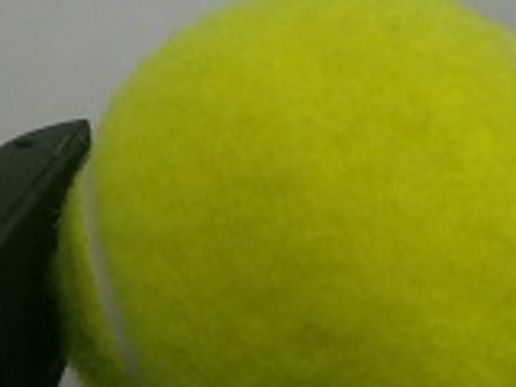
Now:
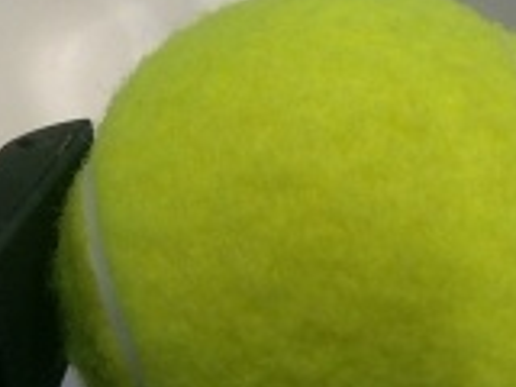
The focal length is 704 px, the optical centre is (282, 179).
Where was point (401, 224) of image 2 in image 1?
moved
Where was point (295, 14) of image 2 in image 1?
moved
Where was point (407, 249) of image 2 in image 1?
moved
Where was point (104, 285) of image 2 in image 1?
moved
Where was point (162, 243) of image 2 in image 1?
moved
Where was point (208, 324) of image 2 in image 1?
moved
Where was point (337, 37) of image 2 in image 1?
moved
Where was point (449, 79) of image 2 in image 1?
moved
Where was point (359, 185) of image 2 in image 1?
moved
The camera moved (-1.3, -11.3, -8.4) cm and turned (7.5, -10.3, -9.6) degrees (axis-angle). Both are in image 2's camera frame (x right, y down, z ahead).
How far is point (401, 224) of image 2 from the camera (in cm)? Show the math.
Same point in image 1: it moved, so can't triangulate
Estimated depth ≈ 6.4 cm
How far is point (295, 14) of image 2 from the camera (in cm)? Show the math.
Same point in image 1: it moved, so can't triangulate
Estimated depth ≈ 7.3 cm
